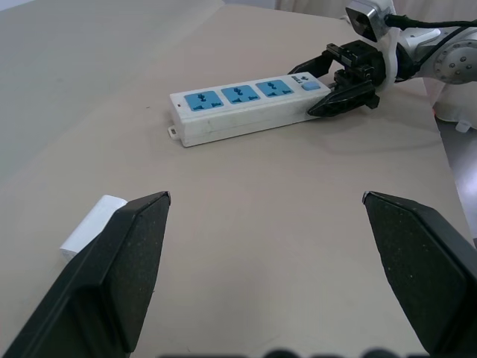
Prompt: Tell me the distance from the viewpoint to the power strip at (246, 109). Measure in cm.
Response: ~29.5 cm

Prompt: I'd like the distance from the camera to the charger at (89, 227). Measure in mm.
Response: ~190 mm

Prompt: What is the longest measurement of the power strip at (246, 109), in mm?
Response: ~165 mm

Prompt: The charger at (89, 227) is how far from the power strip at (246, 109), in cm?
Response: ~18.0 cm

